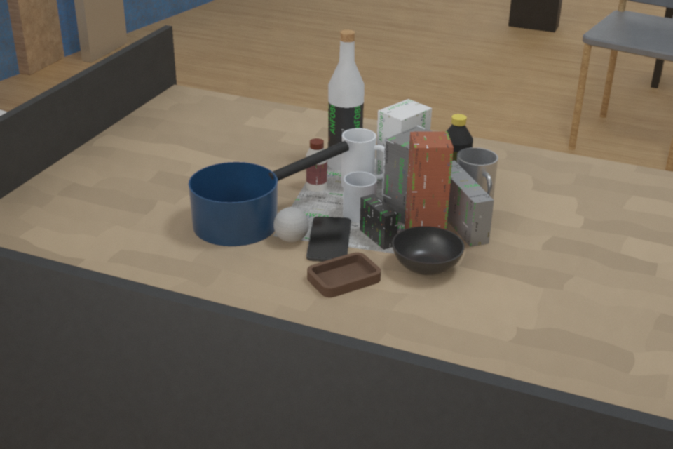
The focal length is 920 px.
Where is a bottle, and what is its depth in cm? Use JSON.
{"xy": [317, 170], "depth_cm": 190.3}
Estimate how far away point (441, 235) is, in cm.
171.0
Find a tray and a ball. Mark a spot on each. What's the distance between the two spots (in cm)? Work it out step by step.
Tray: at (343, 274), depth ≈ 165.0 cm
Ball: at (291, 224), depth ≈ 170.6 cm
Offset across the image ≈ 13.2 cm
Depth offset = 170.6 - 165.0 = 5.6 cm
Distance = √(offset across the image² + depth offset²) = √(13.2² + 5.6²) = 14.3 cm
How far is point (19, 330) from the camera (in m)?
1.315
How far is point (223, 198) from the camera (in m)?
1.858
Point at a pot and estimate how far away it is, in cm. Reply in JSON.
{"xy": [242, 186], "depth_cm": 185.2}
